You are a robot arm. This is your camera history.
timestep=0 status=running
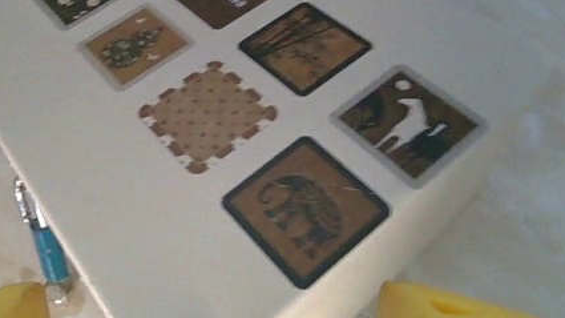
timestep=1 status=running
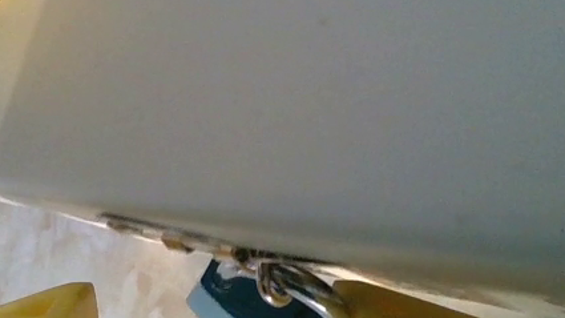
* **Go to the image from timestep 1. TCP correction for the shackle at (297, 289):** 1.2cm right / 1.7cm up
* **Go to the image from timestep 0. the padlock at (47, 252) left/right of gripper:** left
